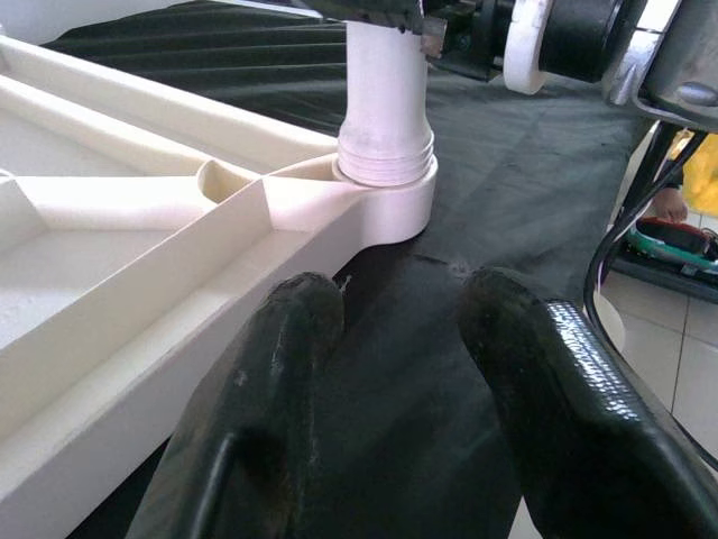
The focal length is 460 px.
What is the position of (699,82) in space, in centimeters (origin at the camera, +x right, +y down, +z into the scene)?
(11.4, -6.3, 15.3)

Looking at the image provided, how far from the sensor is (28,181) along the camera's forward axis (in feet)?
0.79

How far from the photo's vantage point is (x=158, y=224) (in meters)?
0.26

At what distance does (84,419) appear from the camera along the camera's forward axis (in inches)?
6.09

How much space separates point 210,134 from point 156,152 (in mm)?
39

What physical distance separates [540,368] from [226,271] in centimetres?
18.1

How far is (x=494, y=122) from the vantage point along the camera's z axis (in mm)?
390

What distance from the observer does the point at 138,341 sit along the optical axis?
187mm

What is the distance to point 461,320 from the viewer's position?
0.320 feet

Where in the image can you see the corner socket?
(388, 198)

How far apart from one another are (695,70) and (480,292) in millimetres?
131

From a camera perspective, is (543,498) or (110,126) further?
(110,126)

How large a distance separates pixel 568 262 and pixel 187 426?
0.24m

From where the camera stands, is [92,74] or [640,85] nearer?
[640,85]

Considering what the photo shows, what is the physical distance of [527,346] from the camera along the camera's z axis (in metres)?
0.07

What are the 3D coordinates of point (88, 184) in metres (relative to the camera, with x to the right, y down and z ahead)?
(-0.148, -0.045, 0.245)

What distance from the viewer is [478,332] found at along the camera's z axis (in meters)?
0.09

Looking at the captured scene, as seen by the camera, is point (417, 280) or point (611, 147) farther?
point (611, 147)
